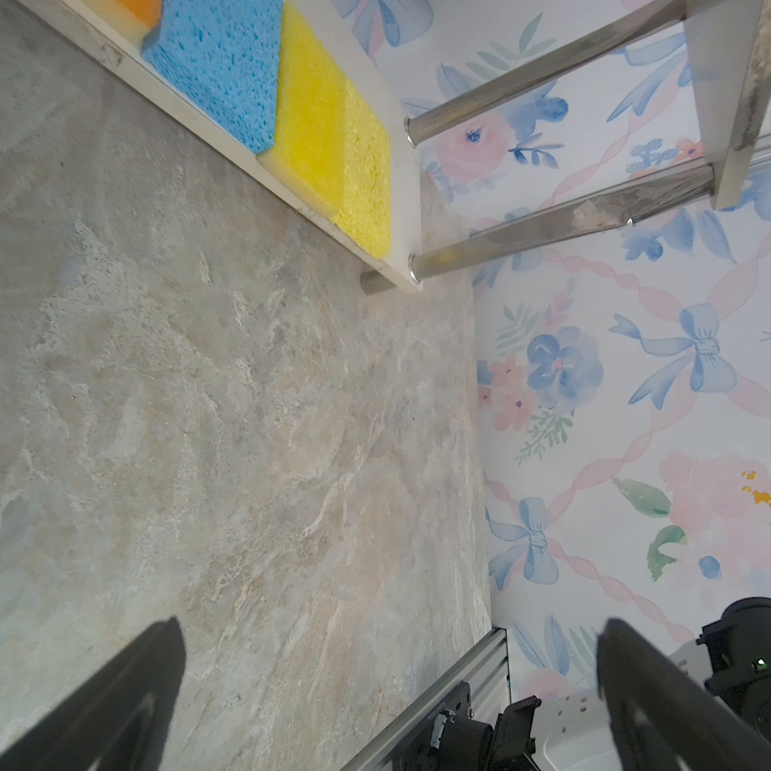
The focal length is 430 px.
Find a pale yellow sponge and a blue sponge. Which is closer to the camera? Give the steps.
Pale yellow sponge: at (362, 218), depth ~ 36.1 cm
Blue sponge: at (212, 44), depth ~ 24.2 cm
Compare the depths: 24.2 < 36.1
Closer to the camera: blue sponge
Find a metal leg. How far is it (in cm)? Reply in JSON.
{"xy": [611, 38], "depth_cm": 39.8}
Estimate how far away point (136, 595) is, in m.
0.252
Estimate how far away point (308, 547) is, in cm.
38.0
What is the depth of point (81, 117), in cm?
25.5
